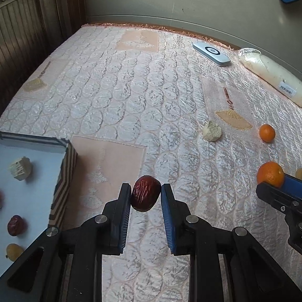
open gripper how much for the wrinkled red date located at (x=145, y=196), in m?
That'd be about 0.020 m.
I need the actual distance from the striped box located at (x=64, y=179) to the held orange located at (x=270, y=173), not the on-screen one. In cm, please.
Straight line: 21.4 cm.
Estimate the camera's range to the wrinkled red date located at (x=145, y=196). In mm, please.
Maybe 114 mm.
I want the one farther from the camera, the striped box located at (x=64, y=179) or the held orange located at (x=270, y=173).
The striped box is the farther one.
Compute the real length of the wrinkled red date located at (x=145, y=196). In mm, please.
28 mm or so.
